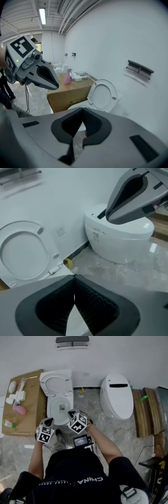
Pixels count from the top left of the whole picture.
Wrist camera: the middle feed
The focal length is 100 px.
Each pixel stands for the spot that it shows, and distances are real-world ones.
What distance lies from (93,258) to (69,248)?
31.7 centimetres

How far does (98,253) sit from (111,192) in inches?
34.61

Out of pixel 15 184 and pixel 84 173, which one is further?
pixel 84 173

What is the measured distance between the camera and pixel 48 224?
83.0 cm

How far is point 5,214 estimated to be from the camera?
545mm

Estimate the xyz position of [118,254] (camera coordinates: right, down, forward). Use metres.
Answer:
(0.345, 0.028, 1.011)

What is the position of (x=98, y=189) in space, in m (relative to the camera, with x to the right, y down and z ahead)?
(0.192, -0.725, 1.058)

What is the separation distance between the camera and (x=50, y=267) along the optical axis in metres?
0.68

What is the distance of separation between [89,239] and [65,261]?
388mm

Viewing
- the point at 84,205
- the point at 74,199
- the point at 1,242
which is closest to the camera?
the point at 1,242

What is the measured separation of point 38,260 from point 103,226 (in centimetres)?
59.1

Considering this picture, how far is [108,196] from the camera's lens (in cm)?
124.6

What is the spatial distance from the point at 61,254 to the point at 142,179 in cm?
107.3

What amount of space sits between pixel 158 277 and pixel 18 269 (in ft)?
3.94

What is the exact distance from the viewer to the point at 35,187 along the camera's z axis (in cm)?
58.9

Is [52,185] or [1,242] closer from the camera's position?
[1,242]

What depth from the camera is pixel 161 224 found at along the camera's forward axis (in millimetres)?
1298

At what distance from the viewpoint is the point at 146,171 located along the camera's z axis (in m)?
0.11

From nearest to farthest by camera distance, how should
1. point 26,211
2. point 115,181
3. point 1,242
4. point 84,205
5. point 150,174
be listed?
point 150,174, point 1,242, point 26,211, point 84,205, point 115,181

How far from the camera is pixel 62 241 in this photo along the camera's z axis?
104.7cm

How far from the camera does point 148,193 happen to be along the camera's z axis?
110mm

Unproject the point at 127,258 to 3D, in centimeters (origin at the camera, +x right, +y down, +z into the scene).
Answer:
(44.5, 7.4, 103.6)
